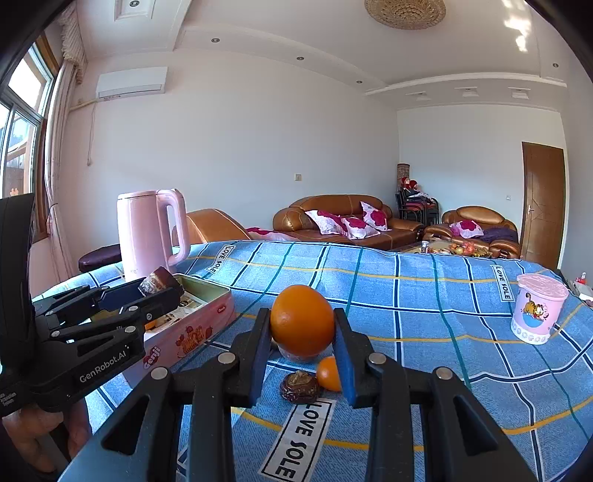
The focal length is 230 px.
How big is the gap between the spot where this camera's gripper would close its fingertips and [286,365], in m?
0.136

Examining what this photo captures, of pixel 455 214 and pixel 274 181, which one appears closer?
pixel 274 181

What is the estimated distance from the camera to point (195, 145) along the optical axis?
6.688ft

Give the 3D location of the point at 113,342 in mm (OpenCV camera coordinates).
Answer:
(-96, 45, 82)

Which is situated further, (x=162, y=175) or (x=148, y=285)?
(x=162, y=175)

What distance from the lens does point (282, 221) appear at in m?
2.580

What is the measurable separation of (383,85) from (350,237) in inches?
113.99

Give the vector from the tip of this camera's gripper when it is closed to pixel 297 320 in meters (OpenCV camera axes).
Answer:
(-0.002, -0.006, -0.027)

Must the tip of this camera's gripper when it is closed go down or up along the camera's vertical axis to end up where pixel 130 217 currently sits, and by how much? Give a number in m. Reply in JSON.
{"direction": "up", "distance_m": 0.117}

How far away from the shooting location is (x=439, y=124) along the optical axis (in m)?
3.176

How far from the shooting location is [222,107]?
6.842 feet

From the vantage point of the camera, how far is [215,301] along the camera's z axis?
0.945ft

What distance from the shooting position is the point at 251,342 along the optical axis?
8.8cm

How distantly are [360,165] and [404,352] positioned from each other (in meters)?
3.712

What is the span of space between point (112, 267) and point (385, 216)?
3.315 metres

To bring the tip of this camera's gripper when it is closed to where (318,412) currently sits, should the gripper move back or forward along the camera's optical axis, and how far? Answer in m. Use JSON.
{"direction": "forward", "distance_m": 0.041}

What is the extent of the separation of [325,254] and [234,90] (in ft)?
8.768

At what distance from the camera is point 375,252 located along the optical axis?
45.4 cm

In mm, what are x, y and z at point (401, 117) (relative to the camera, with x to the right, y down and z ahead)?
(2134, -2887, 3777)

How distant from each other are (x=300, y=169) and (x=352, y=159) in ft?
3.433

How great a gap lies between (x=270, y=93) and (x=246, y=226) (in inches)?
69.60

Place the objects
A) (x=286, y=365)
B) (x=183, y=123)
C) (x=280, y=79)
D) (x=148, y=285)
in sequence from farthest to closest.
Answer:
(x=280, y=79), (x=183, y=123), (x=286, y=365), (x=148, y=285)

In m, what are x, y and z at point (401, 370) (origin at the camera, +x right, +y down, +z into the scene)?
(0.036, 0.040, 0.067)

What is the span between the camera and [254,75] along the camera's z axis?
217.1 cm

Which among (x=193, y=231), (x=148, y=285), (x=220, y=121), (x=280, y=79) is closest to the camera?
(x=148, y=285)

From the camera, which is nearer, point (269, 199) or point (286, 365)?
point (286, 365)

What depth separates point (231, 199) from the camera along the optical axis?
7.926 feet
